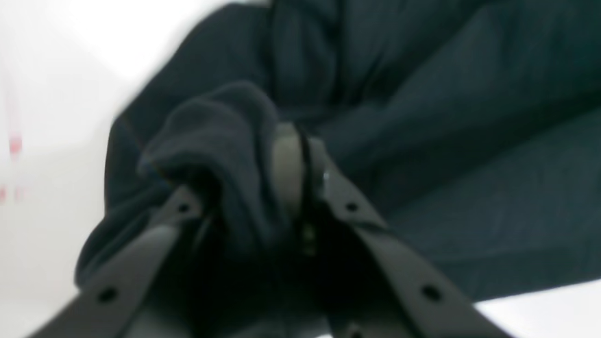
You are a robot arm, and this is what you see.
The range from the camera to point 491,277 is 201 mm.
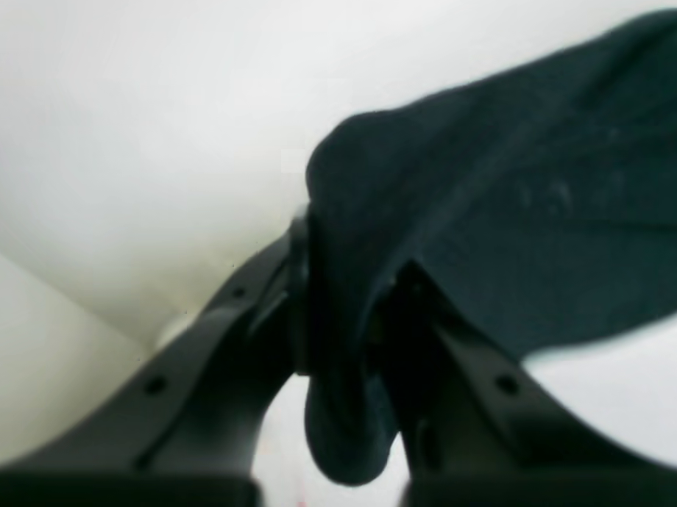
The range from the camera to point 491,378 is 66 mm.
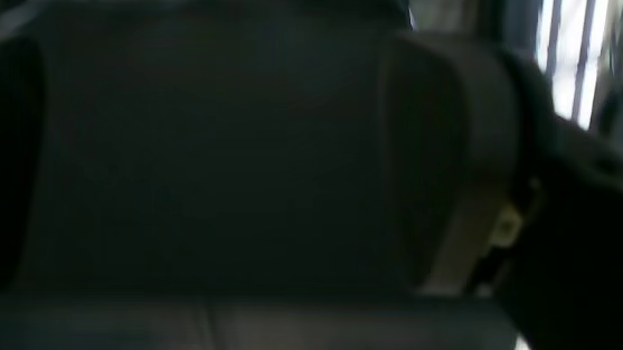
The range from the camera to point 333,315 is 258 mm.
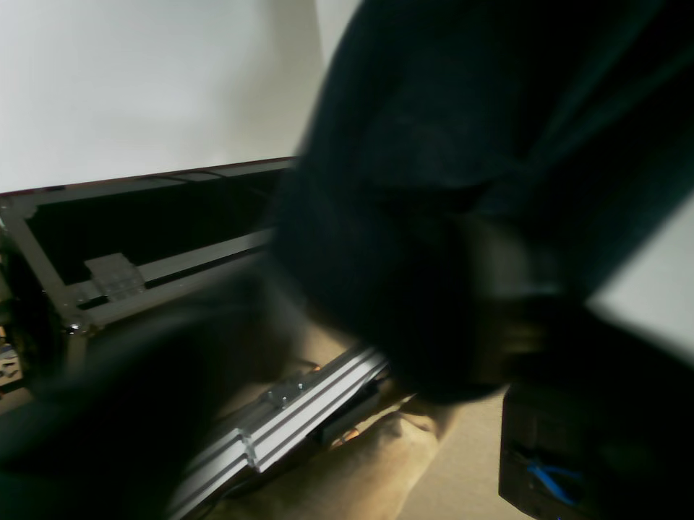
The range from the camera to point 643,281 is 208 mm.
